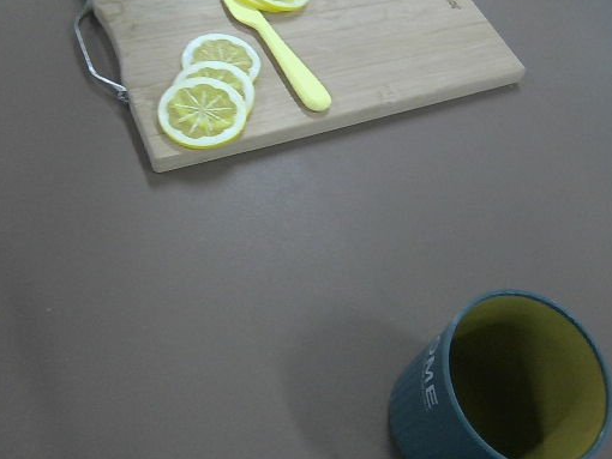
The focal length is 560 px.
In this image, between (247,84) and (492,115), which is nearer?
(247,84)

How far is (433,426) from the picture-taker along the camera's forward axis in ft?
0.865

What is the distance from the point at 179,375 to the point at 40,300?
9.1cm

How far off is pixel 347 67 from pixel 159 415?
0.943ft

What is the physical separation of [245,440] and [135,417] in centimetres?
6.0

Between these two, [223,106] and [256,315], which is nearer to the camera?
[256,315]

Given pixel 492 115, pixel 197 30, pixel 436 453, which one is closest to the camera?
pixel 436 453

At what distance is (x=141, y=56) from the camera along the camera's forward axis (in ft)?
1.338

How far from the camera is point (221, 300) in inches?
13.58

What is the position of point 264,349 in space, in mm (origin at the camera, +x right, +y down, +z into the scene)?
(-24, 71, 334)

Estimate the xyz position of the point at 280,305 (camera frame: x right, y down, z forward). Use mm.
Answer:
(-16, 47, 349)

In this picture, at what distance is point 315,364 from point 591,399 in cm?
14.9

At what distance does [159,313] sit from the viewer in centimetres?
33.5

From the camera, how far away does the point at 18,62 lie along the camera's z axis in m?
0.409

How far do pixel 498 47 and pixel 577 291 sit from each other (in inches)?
9.07

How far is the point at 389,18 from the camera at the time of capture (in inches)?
18.89

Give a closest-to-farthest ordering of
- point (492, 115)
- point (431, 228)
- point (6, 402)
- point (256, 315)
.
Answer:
1. point (6, 402)
2. point (256, 315)
3. point (431, 228)
4. point (492, 115)

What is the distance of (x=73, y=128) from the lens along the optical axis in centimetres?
38.9

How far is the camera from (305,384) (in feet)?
1.075

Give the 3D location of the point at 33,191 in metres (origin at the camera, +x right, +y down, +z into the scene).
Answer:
(-0.172, -0.024, 0.361)

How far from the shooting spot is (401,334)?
35.2 centimetres

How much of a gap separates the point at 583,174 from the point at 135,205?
0.351m

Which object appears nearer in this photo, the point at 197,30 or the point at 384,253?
the point at 384,253
